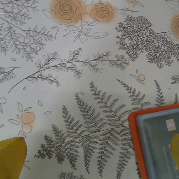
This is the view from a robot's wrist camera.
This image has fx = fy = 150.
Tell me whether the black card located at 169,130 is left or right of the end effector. Right
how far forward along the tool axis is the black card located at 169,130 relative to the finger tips About 42 millimeters
